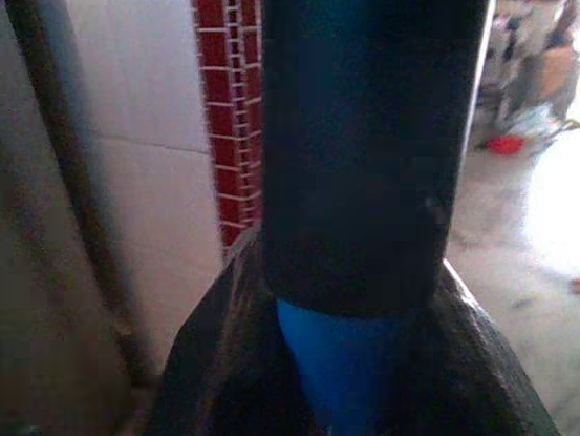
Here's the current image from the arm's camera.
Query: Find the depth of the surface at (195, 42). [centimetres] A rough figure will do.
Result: Maybe 60 centimetres.
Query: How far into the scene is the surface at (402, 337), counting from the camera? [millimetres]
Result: I'd say 60 millimetres.
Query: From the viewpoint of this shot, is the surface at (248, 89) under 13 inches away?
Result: No.
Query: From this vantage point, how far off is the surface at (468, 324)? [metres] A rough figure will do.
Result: 0.06 metres or so.
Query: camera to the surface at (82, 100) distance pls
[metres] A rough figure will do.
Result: Maybe 0.79 metres.
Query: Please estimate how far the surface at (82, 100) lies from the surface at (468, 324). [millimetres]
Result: ~866 millimetres
